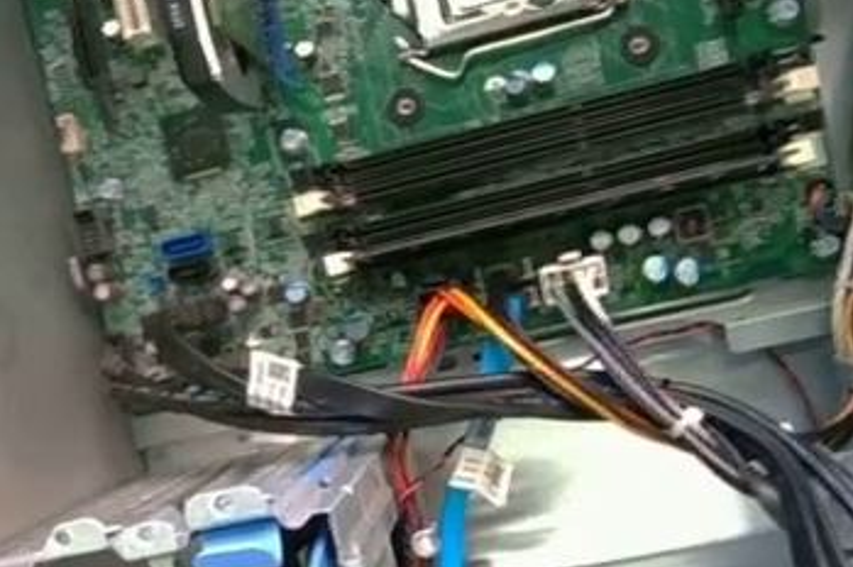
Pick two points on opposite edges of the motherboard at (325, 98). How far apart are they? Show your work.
True span ~ 24.7 cm
Opposite edges: (50, 98), (817, 98)
Apparent span = 817 - 50 = 767 px
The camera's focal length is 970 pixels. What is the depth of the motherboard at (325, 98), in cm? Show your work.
Distance from the camera = focal length * true span / apparent span = 970 * 24.7 / 767 = 31.2 cm
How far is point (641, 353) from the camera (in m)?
0.322
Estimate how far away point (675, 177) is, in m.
0.296
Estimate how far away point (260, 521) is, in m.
0.197
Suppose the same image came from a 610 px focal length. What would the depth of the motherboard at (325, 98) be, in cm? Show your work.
Distance from the camera = focal length * true span / apparent span = 610 * 24.7 / 767 = 19.6 cm
